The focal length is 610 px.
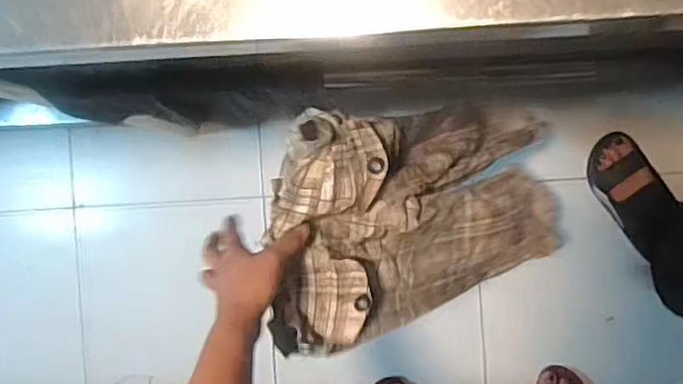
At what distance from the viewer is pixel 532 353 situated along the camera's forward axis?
112.9 centimetres

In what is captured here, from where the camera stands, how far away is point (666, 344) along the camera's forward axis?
42.95 inches

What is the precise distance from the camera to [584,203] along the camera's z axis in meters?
1.100

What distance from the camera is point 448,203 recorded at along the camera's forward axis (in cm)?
75.3

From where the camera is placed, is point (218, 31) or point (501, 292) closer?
point (218, 31)

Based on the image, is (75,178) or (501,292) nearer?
(501,292)

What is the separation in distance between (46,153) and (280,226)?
1.575m

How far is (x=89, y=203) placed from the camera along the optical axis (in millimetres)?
1280

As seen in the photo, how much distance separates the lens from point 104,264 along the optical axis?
1.293 metres

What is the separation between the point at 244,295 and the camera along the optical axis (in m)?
0.522

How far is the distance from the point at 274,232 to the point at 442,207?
234 millimetres

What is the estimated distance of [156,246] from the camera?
1.350m

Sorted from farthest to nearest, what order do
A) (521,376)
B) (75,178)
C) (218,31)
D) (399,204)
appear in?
(75,178) → (521,376) → (399,204) → (218,31)

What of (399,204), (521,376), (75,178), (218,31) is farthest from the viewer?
(75,178)

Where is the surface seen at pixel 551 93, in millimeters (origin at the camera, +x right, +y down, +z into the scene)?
(358, -168, 1050)

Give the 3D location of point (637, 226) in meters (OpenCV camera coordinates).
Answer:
(0.498, 0.058, 1.032)

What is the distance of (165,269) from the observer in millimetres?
1364

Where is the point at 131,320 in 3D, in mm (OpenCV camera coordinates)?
(-454, 279, 1328)

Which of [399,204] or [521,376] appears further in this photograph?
[521,376]

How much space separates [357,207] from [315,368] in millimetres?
642

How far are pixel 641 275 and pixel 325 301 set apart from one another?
69.6 cm

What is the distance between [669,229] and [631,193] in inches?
3.29

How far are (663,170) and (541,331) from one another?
0.356 m
